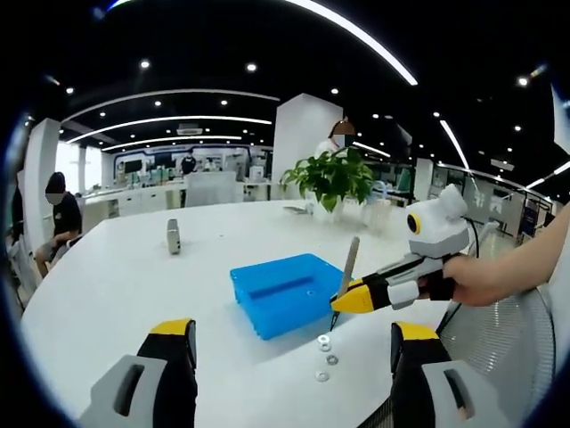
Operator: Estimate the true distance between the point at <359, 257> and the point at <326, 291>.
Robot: 20.2 centimeters
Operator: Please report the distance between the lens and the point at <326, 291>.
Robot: 33.9 centimeters
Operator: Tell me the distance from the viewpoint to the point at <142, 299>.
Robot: 24.1 centimeters
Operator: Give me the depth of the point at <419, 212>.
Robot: 18.0 centimeters
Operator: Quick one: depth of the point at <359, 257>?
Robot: 49.8 centimeters
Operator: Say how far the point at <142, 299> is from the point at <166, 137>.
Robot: 538.7 centimeters
